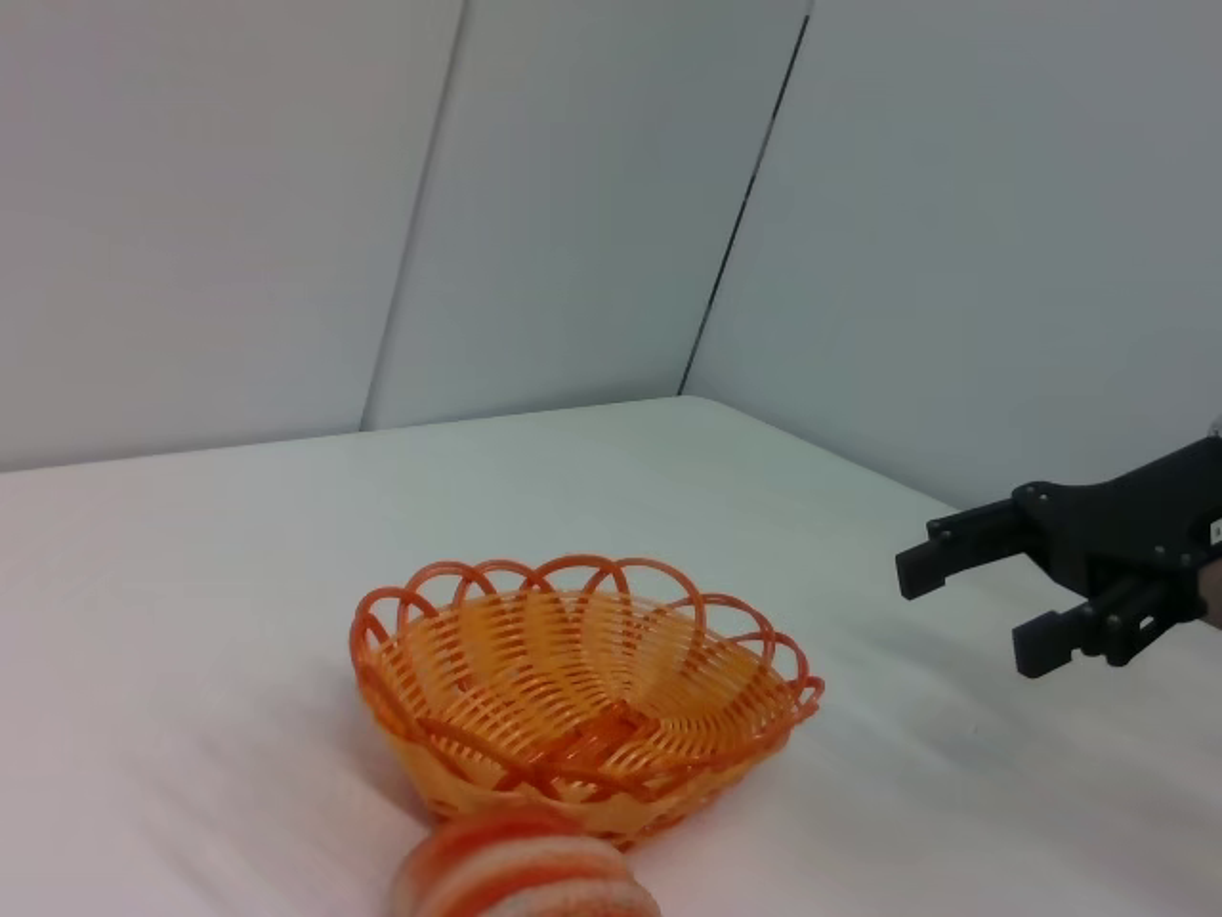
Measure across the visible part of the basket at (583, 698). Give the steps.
True size ≈ 13.9 cm
Opposite edges: (352, 661), (794, 726)
Size in pixels = sqrt((794 - 352)^2 + (726 - 661)^2) = 447 px
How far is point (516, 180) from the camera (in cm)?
64.6
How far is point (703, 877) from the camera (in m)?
0.352
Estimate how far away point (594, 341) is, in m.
0.795
